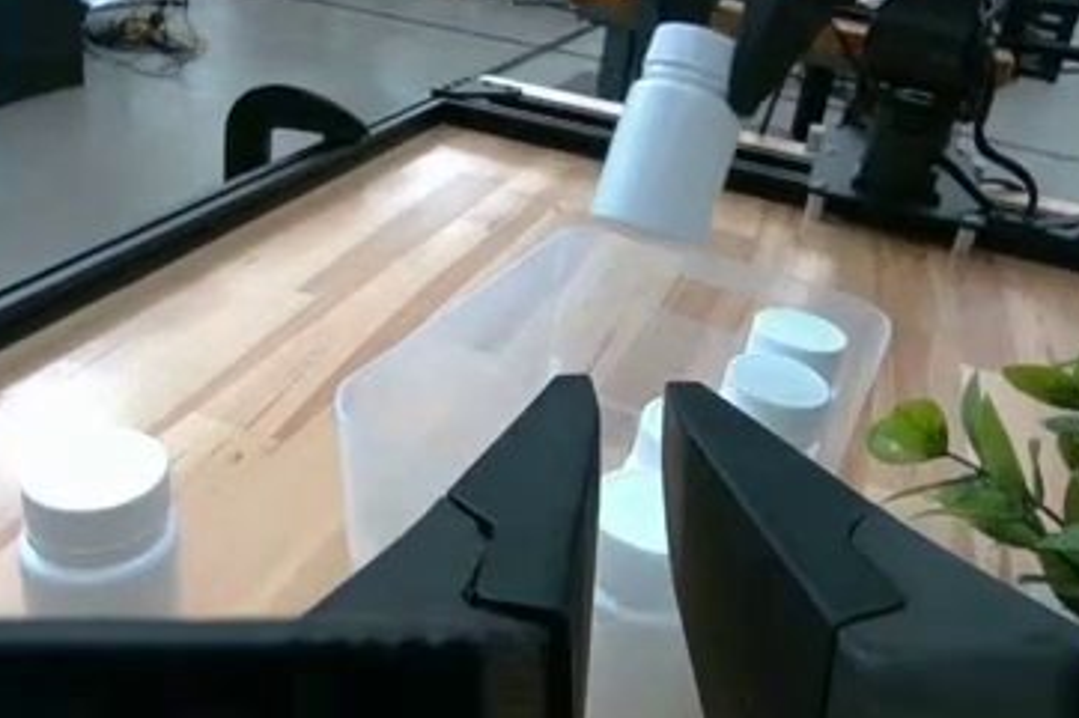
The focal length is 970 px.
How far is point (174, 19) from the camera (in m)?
4.131
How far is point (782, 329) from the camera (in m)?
0.366
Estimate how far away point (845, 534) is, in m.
0.070
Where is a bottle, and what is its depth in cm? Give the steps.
Location: (675, 138)
Edge pixels: (646, 234), (706, 31)
Size in pixels = sqrt((706 - 646)^2 + (234 - 31)^2) = 212 px
Real size ≈ 6.9 cm
Depth = focal length * real size / size in pixels = 970 * 6.9 / 212 = 31.6 cm
